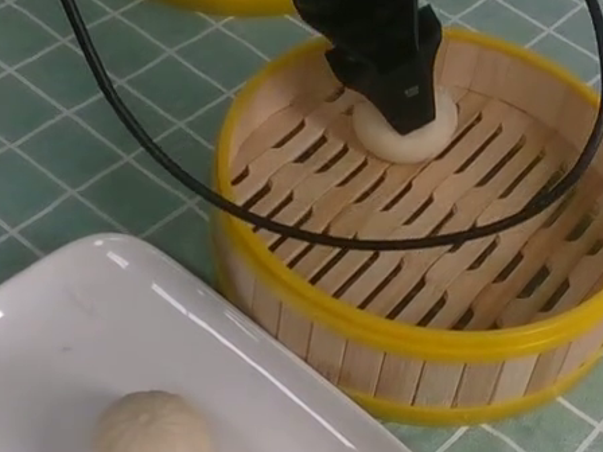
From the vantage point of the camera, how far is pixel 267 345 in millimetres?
583

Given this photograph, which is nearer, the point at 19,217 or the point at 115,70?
the point at 19,217

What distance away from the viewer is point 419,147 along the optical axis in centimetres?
65.8

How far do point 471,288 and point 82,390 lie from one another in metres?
0.20

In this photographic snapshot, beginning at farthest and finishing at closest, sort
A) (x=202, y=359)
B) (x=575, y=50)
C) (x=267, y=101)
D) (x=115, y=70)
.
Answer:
(x=575, y=50), (x=115, y=70), (x=267, y=101), (x=202, y=359)

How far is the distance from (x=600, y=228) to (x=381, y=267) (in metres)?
0.12

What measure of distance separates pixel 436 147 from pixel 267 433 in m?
0.19

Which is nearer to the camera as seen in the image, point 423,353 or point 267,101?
point 423,353

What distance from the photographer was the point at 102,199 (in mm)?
670

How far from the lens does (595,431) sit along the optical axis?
0.59 metres

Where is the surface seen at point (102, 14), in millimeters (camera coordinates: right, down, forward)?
(-124, -133, 780)

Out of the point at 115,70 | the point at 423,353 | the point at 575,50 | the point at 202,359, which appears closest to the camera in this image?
the point at 423,353

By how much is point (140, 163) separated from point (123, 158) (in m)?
0.01

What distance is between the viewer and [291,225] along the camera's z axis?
63.2cm

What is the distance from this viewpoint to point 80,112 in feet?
2.35

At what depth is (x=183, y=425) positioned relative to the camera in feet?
1.73

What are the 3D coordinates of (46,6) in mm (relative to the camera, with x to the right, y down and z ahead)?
(-159, -138, 780)

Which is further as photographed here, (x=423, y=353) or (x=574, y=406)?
(x=574, y=406)

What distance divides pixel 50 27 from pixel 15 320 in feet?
0.78

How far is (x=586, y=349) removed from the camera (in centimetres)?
58.3

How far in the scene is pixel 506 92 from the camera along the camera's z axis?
696mm

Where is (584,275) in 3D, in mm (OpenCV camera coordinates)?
(145, 25, 618)

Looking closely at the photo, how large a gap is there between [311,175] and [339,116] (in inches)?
1.72
